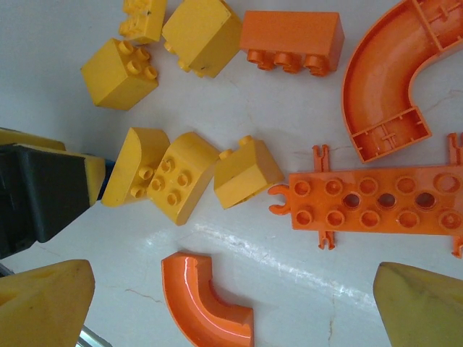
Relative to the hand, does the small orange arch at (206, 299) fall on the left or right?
left
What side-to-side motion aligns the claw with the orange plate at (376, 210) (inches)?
My estimate is 2.7in to the right.
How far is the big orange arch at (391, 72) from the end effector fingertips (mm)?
roughly 121mm
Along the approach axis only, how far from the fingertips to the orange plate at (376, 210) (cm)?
4.7cm ahead.
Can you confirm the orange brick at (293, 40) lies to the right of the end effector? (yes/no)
yes
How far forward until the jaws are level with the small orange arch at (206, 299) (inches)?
Looks like 2.6in.
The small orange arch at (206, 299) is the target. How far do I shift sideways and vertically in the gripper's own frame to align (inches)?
It's 0.7in to the left and 3.7in down in the gripper's frame.
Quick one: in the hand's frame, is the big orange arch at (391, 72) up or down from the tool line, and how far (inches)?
The TCP, moving up or down in the tool frame to center on the big orange arch at (391, 72), needs to go 2.1in up.
